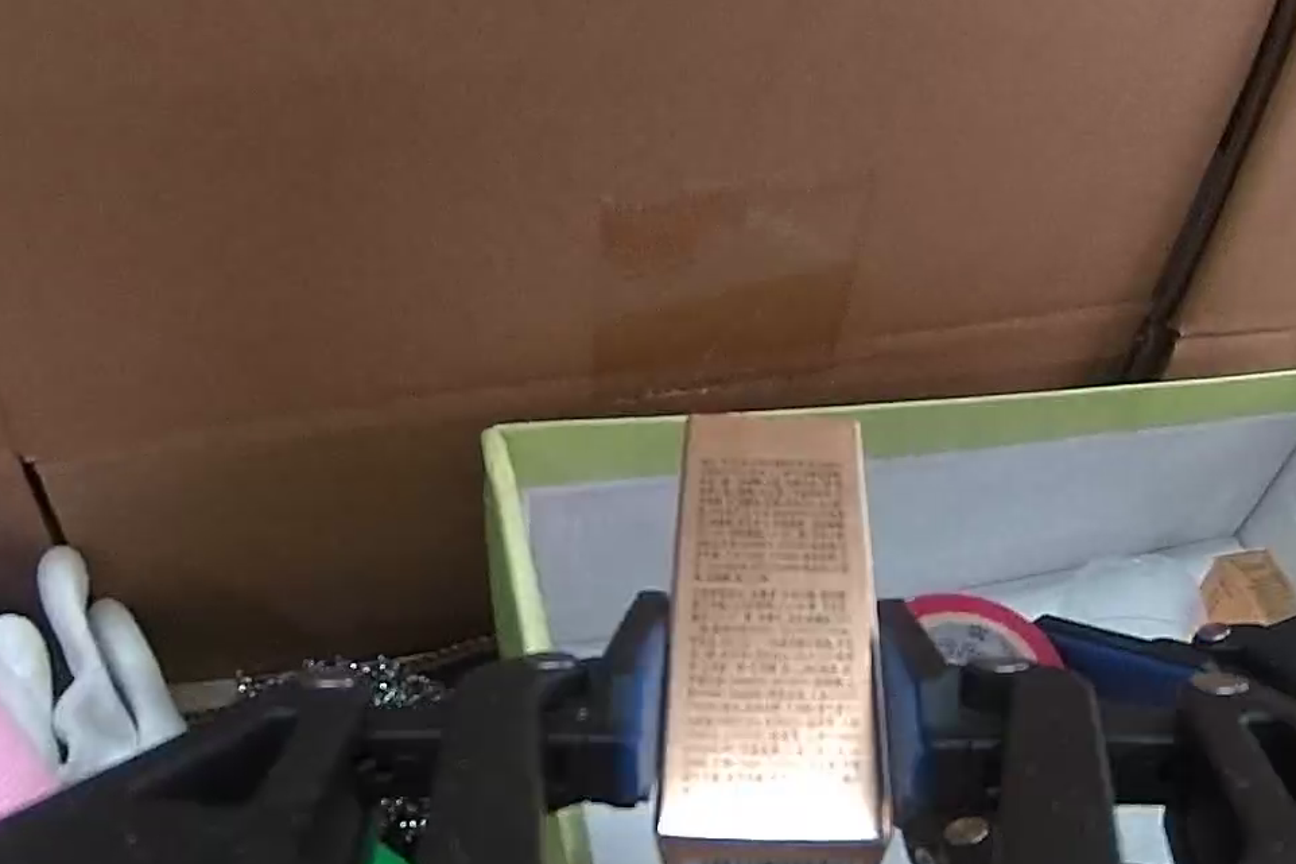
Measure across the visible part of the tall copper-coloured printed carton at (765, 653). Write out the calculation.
True size ≈ 2.7 cm
Edge pixels: (670, 653), (877, 653)
Apparent size = 877 - 670 = 207 px
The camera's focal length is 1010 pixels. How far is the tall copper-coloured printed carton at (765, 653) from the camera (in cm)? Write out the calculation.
Depth = focal length * true size / apparent size = 1010 * 2.7 / 207 = 13.2 cm
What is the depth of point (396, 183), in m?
0.19
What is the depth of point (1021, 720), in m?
0.09
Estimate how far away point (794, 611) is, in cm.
13.5
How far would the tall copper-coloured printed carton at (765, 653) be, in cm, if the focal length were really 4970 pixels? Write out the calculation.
Depth = focal length * true size / apparent size = 4970 * 2.7 / 207 = 64.8 cm
